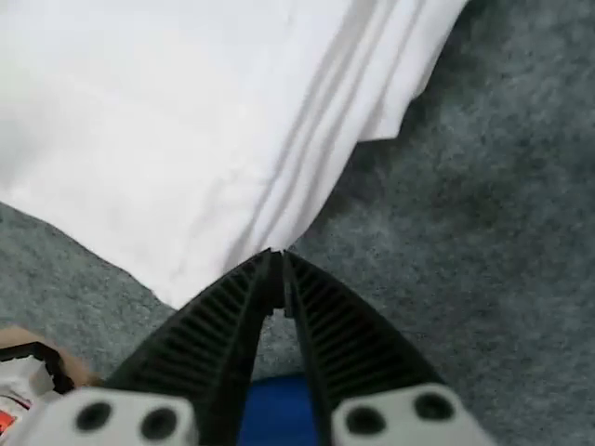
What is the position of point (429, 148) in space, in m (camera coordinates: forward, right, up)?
(0.143, 0.047, 0.023)

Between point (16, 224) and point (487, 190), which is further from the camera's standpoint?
point (16, 224)

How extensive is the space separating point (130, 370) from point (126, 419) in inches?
0.59

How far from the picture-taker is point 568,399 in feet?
0.653

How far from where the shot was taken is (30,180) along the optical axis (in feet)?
0.586

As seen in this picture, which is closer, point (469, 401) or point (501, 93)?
point (501, 93)

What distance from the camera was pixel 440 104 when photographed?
13.6 cm

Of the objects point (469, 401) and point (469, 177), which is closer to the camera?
point (469, 177)

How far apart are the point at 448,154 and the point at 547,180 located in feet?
0.113

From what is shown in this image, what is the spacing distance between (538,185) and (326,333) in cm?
9.8

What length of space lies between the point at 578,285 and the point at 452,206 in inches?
2.37

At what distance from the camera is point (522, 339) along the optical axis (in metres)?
0.181

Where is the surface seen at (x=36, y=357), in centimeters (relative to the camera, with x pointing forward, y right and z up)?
(25.7, -15.4, -8.6)

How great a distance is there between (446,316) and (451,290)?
0.048ft

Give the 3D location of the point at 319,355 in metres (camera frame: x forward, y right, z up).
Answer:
(0.091, 0.006, -0.030)

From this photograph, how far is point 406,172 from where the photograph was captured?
0.149 meters

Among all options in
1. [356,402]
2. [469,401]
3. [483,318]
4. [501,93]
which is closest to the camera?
[356,402]

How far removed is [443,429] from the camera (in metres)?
0.071

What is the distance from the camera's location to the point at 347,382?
0.084 meters

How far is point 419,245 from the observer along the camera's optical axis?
163mm

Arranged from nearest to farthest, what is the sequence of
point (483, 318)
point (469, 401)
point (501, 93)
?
point (501, 93), point (483, 318), point (469, 401)

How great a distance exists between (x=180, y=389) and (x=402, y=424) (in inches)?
1.65

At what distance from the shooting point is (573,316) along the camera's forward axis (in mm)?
170
